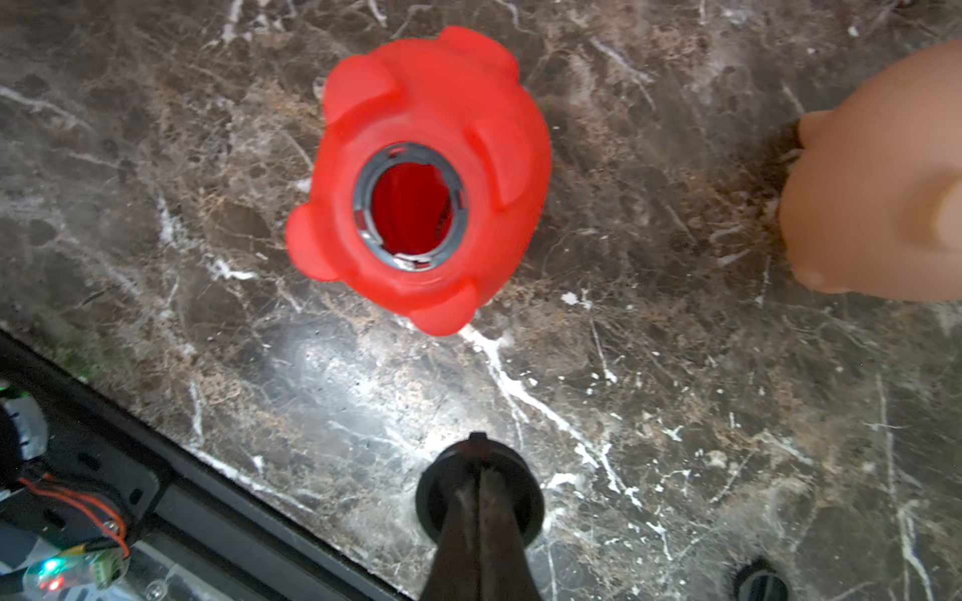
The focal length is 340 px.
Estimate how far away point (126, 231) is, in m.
0.215
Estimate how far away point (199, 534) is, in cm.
22.1
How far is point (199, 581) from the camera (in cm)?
22.0
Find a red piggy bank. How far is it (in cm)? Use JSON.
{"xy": [432, 94], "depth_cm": 11.8}
